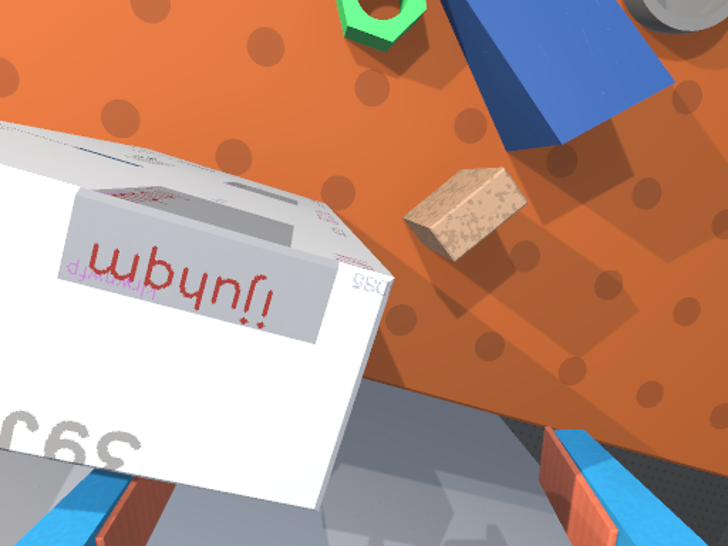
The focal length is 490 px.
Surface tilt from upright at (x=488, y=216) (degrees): 90
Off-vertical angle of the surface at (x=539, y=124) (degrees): 1
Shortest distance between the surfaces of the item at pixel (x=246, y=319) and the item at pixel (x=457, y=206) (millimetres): 35
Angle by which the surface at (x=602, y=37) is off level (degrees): 23
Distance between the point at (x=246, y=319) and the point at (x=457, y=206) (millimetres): 133
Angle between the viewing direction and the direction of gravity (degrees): 13
